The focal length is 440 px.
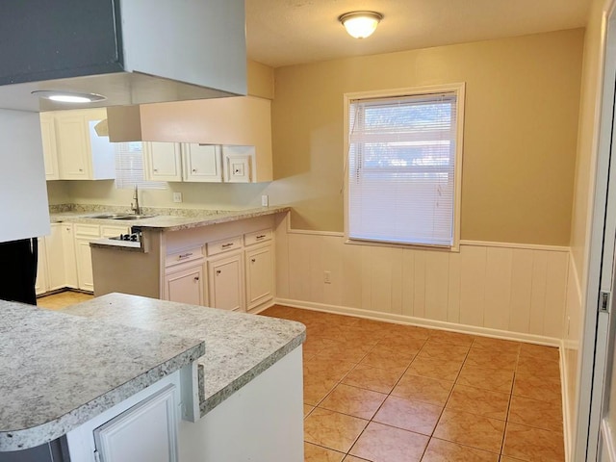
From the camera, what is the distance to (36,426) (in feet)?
2.15

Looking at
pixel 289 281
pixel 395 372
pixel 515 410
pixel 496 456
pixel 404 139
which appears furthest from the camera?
pixel 289 281

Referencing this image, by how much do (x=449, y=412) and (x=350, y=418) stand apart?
0.59 metres

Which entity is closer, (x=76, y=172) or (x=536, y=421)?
(x=536, y=421)

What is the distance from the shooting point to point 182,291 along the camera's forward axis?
11.3 feet

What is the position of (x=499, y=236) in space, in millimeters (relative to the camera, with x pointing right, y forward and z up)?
(1556, 3604, -43)

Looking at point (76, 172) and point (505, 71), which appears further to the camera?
point (76, 172)

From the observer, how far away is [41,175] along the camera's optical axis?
127 cm

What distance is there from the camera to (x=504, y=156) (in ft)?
11.5

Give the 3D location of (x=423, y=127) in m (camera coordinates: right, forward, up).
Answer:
(0.97, 3.75, 0.88)

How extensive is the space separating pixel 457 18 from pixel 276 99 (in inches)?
76.6

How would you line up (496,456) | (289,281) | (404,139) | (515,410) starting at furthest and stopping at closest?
(289,281)
(404,139)
(515,410)
(496,456)

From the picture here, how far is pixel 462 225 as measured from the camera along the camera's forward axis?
3.72 m

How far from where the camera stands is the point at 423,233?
3.88 m

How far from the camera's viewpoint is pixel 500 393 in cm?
281

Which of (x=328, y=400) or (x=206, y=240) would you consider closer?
(x=328, y=400)

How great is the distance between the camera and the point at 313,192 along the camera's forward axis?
4344mm

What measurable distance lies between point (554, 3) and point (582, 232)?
1.56 m

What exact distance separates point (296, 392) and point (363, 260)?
2755mm

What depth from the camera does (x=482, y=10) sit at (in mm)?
2791

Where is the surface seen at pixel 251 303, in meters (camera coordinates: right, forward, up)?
(-0.55, 4.29, -0.71)

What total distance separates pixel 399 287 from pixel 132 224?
2.74 metres

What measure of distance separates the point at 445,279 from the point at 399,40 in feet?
6.57
